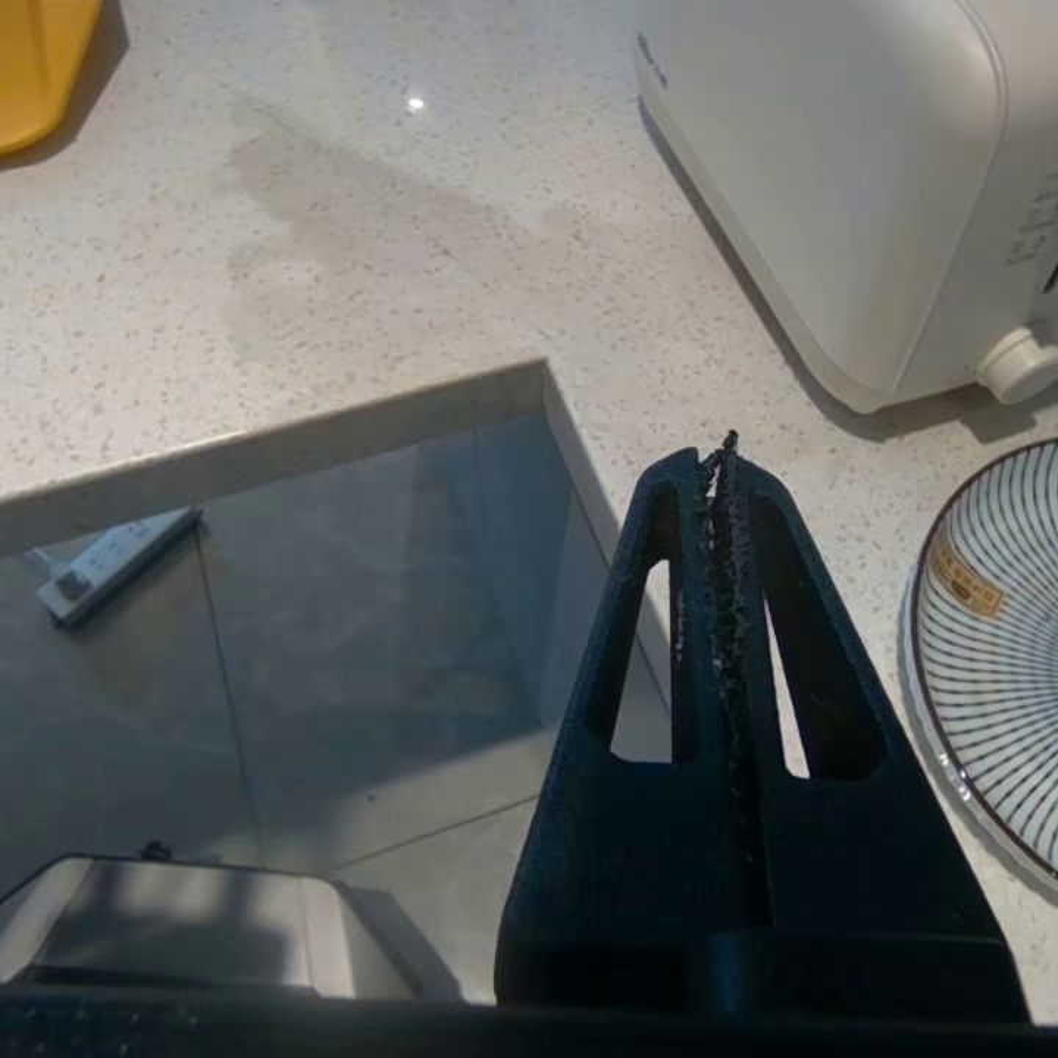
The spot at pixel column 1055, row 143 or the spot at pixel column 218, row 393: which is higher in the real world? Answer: The spot at pixel column 1055, row 143 is higher.
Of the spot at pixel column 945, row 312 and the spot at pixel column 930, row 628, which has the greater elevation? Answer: It's the spot at pixel column 945, row 312.
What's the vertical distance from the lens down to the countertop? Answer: It's 32.7 centimeters up.
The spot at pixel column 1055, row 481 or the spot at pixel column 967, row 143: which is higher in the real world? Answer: The spot at pixel column 967, row 143 is higher.
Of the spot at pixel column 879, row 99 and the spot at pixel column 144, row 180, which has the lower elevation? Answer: The spot at pixel column 144, row 180 is lower.
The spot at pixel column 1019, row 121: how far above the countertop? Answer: It's 15.8 centimeters up.
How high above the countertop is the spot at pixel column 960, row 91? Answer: It's 16.0 centimeters up.
